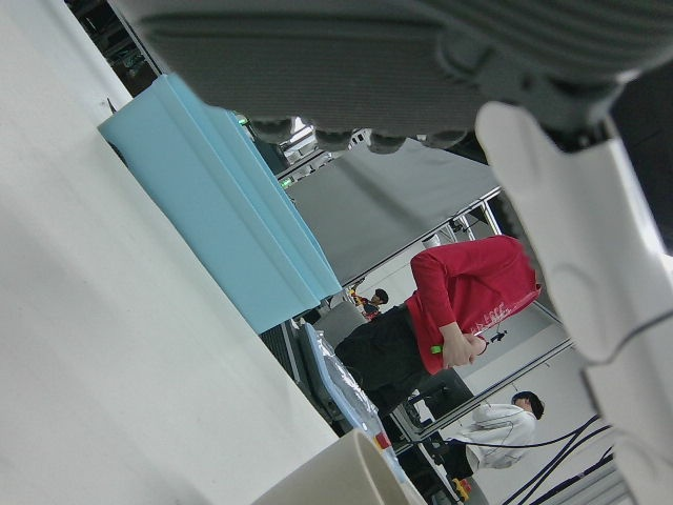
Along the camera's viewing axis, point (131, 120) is 20.2 in out.
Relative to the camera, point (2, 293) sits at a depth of 9.3 in.
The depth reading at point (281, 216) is 22.4 in.
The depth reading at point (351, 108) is 3.5 in.
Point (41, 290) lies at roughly 10.5 in from the camera.
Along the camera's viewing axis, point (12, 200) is 11.4 in out.
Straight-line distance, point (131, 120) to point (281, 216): 7.4 in.
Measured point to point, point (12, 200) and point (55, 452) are 6.2 in apart.
